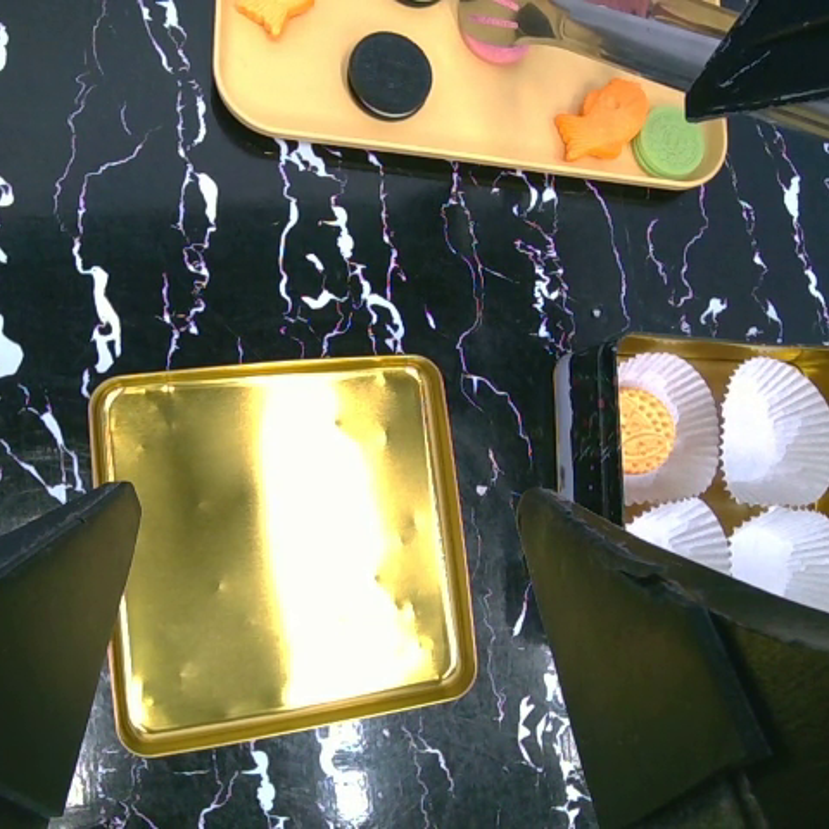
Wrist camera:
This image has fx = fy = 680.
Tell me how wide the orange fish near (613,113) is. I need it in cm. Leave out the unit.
3.7
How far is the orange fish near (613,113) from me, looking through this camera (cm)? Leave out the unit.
38.3
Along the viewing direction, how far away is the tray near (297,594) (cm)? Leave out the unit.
33.3
